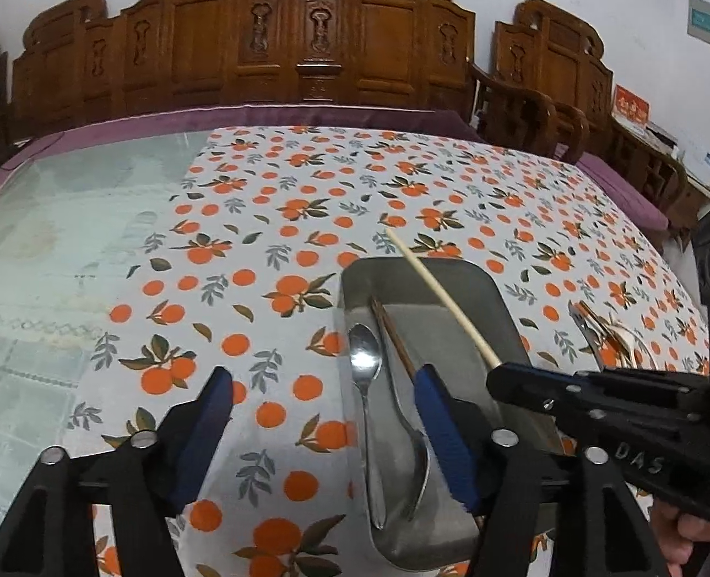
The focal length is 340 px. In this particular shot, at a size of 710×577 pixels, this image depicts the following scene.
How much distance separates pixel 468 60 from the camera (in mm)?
1053

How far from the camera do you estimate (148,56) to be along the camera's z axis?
2.926 feet

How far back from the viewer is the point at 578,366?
267 millimetres

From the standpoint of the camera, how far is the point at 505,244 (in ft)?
1.265

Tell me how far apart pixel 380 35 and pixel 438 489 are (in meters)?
1.325

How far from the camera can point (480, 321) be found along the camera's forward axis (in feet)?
0.882

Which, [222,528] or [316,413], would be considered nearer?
[222,528]

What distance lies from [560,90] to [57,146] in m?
2.087

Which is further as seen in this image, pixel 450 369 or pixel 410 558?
pixel 450 369

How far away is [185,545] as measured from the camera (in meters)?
0.138

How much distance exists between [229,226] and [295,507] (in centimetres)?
28.9

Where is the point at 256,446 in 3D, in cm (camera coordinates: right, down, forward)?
(-6.2, 10.3, 19.6)

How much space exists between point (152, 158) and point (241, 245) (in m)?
0.319

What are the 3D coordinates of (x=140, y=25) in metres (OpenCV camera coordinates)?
(-0.802, -1.036, 0.810)

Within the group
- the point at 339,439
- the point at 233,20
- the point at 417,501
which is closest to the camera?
the point at 417,501

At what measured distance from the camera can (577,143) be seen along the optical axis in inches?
28.44

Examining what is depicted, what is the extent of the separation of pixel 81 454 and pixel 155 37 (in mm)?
1407

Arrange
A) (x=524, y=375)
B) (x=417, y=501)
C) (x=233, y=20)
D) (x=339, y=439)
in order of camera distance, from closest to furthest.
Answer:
(x=524, y=375) < (x=417, y=501) < (x=339, y=439) < (x=233, y=20)

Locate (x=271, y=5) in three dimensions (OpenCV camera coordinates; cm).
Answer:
(-27.3, -102.7, 88.1)

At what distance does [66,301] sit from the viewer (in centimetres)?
25.1

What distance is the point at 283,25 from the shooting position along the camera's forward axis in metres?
0.931

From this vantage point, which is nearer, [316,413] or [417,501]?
[417,501]

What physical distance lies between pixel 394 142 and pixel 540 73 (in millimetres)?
1108
